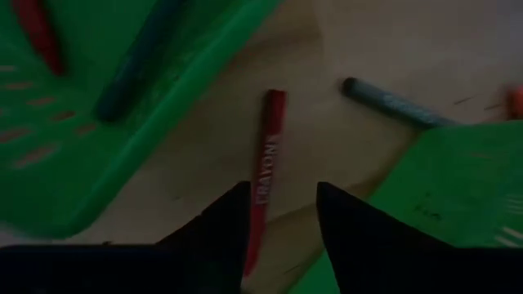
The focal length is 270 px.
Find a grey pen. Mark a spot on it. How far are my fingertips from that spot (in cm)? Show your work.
Where the fingertips would meet: at (287, 195), depth ≈ 11.0 cm
Grey pen: at (392, 104), depth ≈ 12.9 cm
Ahead = object depth - fingertip depth = 12.9 - 11.0 = 1.9 cm
Right of the fingertips ≈ 5.3 cm
Down from the fingertips ≈ -4.1 cm
Straight-line distance = √(ahead² + right² + down²) = √(1.9² + 5.3² + (-4.1)²) = 7.0 cm
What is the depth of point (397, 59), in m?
0.129
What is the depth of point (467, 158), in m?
0.097
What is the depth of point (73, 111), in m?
0.092
